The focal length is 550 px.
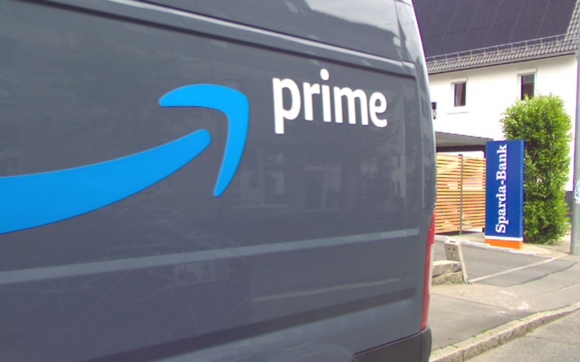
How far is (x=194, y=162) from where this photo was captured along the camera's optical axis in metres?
1.71

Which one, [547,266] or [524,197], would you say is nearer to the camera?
[547,266]

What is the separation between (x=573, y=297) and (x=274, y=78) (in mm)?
7644

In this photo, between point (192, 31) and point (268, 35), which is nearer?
point (192, 31)

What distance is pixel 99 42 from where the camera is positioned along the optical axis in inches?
55.1

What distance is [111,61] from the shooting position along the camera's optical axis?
1409 mm

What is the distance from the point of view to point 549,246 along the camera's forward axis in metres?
13.8

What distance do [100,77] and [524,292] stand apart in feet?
26.6

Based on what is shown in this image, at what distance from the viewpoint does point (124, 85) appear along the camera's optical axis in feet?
4.70

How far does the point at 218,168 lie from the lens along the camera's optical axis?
191cm

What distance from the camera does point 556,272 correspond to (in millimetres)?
10643

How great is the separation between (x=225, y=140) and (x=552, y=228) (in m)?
14.9

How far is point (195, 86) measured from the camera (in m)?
1.85

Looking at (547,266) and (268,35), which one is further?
(547,266)

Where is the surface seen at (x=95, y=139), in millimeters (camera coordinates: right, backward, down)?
(-556, -1502, -116)

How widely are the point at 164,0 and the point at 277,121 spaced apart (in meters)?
0.71

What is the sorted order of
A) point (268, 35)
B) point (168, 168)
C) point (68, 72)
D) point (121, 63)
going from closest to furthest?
point (68, 72) < point (121, 63) < point (168, 168) < point (268, 35)

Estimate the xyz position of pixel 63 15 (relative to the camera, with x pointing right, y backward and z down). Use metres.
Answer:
(-0.57, -1.32, -0.40)

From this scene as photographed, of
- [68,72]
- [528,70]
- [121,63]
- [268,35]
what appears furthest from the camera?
[528,70]

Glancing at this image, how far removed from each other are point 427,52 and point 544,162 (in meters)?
13.6

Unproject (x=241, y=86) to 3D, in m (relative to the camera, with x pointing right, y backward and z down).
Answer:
(-0.17, -1.85, -0.31)

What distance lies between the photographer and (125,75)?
4.74ft

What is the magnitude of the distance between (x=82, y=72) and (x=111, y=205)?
1.28ft
